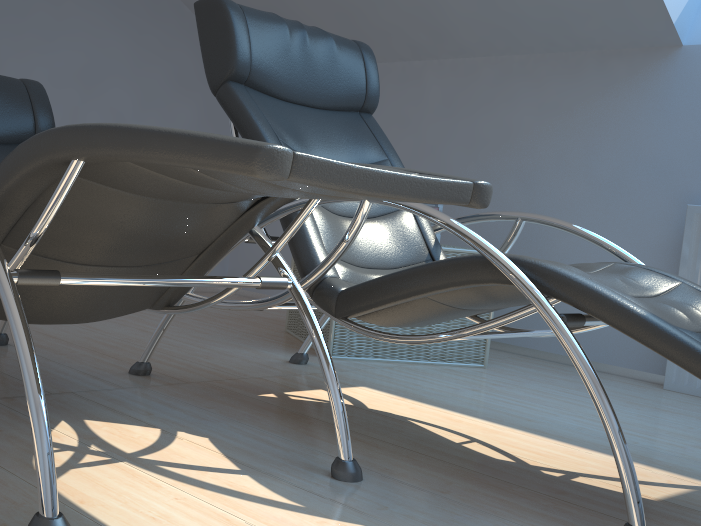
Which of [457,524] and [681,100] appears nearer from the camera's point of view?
[457,524]

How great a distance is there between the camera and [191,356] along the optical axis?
339 centimetres

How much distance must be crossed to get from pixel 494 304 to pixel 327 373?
0.56m

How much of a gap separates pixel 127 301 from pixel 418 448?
865 millimetres

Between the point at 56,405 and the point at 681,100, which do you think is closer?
the point at 56,405

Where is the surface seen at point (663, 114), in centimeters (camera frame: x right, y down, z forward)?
(140, -67, 408)

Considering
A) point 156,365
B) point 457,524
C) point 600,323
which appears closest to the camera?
point 457,524

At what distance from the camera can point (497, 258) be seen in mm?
2032

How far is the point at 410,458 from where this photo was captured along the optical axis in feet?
7.48

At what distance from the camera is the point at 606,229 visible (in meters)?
4.24

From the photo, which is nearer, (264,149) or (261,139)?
(264,149)

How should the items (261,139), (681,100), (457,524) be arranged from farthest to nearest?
(681,100) > (261,139) > (457,524)

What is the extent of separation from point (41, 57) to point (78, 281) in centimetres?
350

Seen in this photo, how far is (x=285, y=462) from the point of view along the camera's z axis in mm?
2105

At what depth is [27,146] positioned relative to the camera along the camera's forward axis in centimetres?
162

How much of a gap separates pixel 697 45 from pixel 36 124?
2.83m

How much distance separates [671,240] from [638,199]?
0.24 meters

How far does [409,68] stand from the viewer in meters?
5.03

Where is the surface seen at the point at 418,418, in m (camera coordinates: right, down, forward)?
(0.21, 0.48, 2.76)

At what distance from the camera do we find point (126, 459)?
6.48ft

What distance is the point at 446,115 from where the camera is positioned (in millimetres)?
4853

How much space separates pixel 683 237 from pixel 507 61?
52.4 inches

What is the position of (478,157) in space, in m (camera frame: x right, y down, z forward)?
(0.67, -0.55, 4.71)
